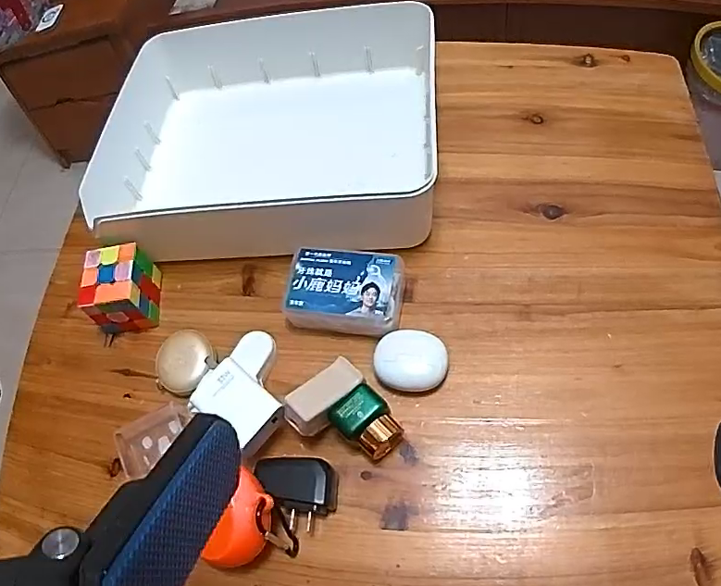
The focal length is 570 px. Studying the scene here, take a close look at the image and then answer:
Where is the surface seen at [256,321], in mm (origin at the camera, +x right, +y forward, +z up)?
(-85, 461, -24)

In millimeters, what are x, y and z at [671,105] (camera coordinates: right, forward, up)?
(314, 500, 193)

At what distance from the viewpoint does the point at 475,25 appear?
1174 millimetres

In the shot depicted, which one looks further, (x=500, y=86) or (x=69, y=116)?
(x=69, y=116)

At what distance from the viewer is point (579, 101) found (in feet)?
1.702

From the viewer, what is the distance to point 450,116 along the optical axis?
1.746ft

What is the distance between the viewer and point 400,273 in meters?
0.432

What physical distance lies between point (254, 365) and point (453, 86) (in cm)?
33.9

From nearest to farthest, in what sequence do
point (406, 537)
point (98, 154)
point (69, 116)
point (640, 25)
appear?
point (406, 537), point (98, 154), point (640, 25), point (69, 116)

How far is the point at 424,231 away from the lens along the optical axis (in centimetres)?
44.8

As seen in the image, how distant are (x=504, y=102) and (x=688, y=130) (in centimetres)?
19.0

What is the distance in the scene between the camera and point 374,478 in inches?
15.29

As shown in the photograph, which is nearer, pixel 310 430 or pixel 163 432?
pixel 310 430

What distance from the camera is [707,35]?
1.028 meters

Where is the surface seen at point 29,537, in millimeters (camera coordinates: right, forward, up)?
(-296, 401, -209)

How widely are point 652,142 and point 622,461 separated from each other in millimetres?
309

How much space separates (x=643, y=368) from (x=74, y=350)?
484mm

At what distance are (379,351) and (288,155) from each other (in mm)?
229

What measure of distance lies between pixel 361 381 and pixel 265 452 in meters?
0.094

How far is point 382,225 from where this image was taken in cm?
43.0

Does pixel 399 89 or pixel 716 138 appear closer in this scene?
pixel 399 89

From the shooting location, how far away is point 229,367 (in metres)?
0.395

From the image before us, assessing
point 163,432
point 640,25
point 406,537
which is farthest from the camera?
point 640,25
